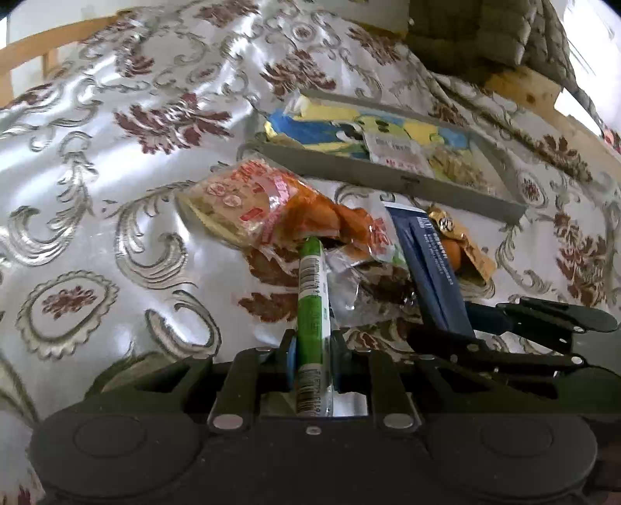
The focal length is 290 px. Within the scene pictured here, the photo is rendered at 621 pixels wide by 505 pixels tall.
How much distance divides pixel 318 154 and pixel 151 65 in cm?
41.7

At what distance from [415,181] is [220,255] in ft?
0.74

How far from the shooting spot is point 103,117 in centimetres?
22.9

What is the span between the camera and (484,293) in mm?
249

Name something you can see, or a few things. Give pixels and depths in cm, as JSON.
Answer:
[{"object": "floral satin tablecloth", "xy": [116, 163], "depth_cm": 20.1}, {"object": "orange-wrapped pastry pack", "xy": [248, 202], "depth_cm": 21.5}, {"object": "slim green stick packet", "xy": [313, 295], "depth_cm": 16.2}]

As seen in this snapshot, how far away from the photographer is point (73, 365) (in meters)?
0.09

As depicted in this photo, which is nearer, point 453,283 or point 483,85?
point 453,283

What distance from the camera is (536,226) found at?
1.087 feet

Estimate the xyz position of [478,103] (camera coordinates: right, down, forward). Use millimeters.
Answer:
(386, -386, 521)

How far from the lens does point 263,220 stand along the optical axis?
8.27 inches

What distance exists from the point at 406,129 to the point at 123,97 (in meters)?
0.46

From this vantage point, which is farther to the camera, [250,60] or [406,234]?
[250,60]

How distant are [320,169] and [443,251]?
16.4cm

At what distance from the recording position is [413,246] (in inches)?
7.86

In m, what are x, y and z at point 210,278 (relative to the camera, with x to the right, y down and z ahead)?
(-0.069, 0.007, 0.185)

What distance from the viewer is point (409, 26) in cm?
65.4

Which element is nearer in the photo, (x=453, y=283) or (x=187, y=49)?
(x=453, y=283)

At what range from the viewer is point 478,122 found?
20.63 inches
